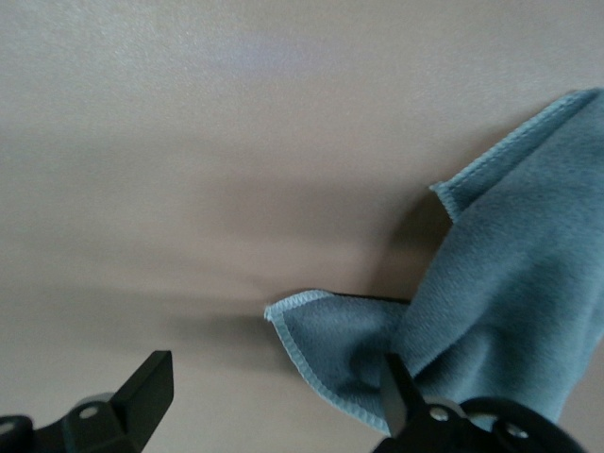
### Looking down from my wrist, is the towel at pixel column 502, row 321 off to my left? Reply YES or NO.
NO

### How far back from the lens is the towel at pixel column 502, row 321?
Approximately 18.4 cm

